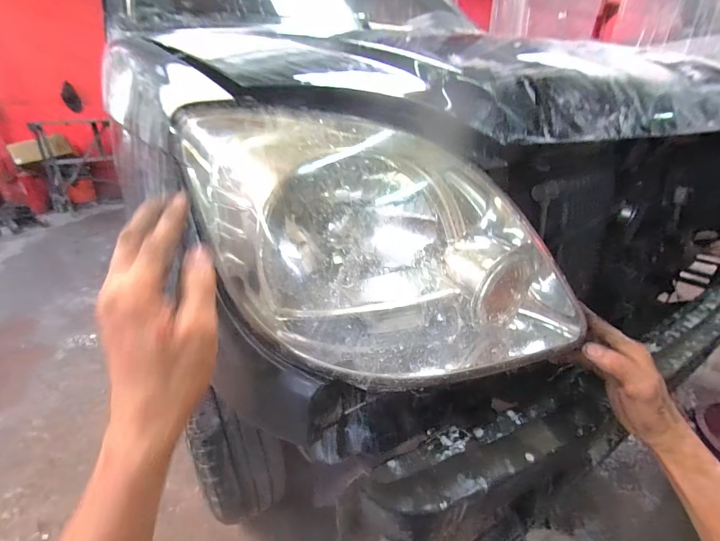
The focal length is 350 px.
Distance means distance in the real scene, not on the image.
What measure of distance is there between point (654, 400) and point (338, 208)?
345 millimetres

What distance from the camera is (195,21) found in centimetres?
85.7

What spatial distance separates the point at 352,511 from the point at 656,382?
315 millimetres

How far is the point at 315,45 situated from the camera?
17.52 inches

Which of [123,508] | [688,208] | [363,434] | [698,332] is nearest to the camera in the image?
[123,508]

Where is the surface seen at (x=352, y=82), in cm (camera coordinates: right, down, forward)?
(-0.8, -19.1, 35.8)

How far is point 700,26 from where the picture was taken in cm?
187.4

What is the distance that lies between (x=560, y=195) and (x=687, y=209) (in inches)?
22.75

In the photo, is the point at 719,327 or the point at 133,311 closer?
the point at 133,311

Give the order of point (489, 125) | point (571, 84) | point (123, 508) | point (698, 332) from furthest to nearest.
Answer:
point (698, 332) > point (571, 84) > point (489, 125) > point (123, 508)

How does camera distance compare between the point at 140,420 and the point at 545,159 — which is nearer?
the point at 140,420

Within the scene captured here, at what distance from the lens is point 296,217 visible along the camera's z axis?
291mm

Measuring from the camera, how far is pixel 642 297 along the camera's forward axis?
2.834 ft

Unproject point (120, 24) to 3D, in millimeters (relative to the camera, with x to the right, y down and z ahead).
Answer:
(-585, -598, 858)

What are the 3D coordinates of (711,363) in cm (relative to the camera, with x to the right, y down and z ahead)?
(124.1, 32.8, 124.2)

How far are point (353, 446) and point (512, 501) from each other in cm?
29.5

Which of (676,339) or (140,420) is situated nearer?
(140,420)

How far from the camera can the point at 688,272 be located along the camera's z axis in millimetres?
1161

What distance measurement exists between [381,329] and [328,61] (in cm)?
29.9

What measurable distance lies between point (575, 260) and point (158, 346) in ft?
2.036

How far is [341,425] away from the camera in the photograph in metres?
0.492

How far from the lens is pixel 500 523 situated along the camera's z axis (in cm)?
55.3

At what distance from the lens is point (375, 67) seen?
0.375m
